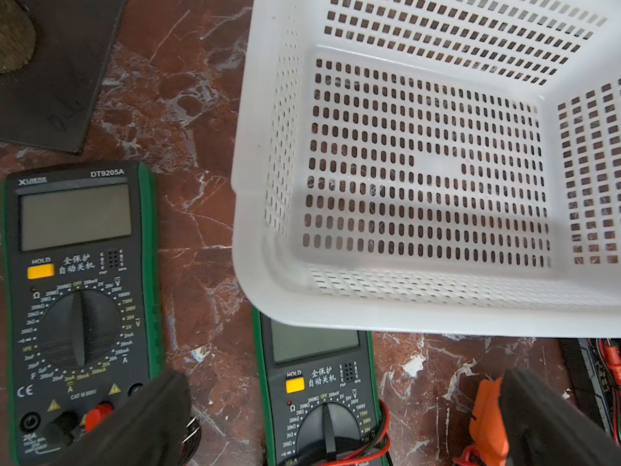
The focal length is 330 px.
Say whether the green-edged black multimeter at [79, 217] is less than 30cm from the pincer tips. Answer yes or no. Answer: yes
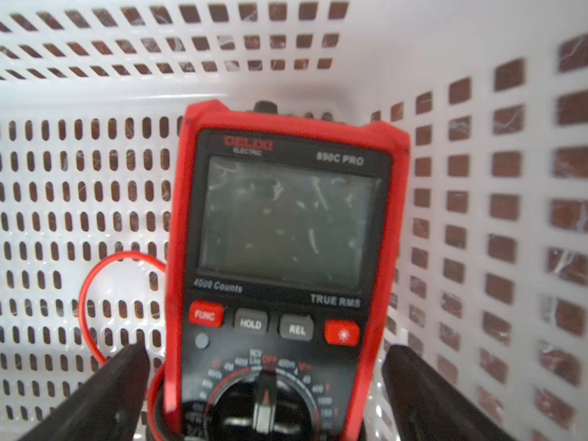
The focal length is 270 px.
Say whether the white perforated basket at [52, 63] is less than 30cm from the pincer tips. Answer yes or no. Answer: yes
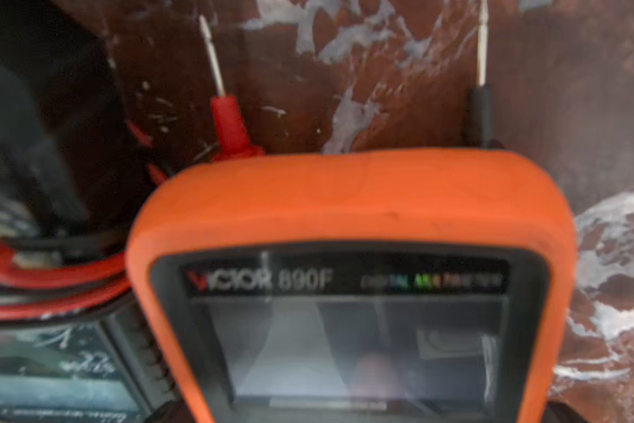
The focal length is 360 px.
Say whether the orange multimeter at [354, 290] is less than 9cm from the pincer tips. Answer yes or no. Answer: yes
